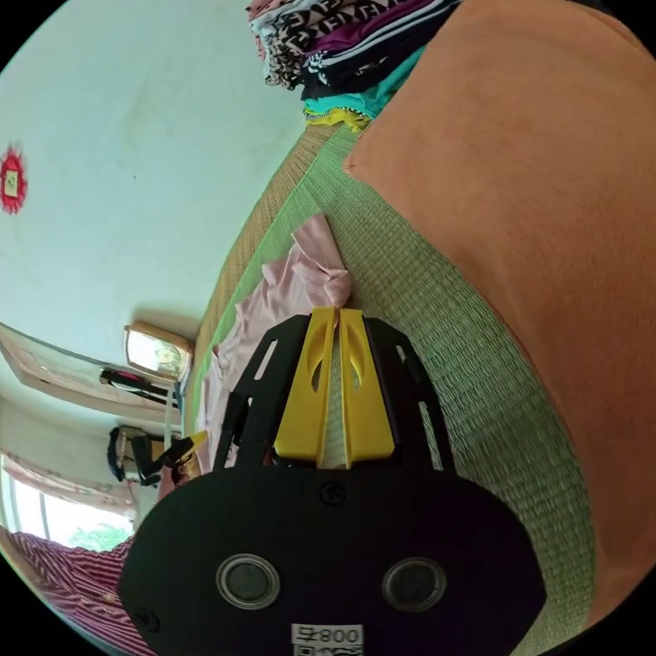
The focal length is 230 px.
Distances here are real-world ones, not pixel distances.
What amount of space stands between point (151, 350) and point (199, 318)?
0.417m

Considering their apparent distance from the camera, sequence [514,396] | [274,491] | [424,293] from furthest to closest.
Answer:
[424,293], [514,396], [274,491]

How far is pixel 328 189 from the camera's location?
38.4 cm

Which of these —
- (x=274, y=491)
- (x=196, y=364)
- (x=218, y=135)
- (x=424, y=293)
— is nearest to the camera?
(x=274, y=491)

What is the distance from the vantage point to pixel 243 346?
53.4 cm

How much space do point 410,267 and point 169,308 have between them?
1.282 meters

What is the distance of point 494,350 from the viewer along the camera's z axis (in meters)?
0.137

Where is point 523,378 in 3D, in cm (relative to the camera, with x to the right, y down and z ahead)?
(12.8, 3.5, 11.7)

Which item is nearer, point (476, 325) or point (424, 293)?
point (476, 325)

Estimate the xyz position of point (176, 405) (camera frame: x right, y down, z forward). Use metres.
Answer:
(-1.091, 0.571, 1.415)

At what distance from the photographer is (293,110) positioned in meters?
0.573

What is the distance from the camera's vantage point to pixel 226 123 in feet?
1.798

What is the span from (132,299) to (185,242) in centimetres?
48.0

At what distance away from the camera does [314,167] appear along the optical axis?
1.525 feet

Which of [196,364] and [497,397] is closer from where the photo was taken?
[497,397]

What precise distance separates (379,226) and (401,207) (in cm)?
7.8

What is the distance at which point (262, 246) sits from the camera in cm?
60.3

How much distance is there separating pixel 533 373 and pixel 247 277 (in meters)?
0.677

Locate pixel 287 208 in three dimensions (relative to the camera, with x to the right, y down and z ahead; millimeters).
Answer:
(-102, -295, 520)

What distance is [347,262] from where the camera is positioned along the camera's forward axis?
0.947 ft

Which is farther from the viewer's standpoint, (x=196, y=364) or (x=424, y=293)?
(x=196, y=364)

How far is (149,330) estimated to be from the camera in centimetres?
108.7

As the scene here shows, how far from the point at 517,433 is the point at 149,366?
1788 mm
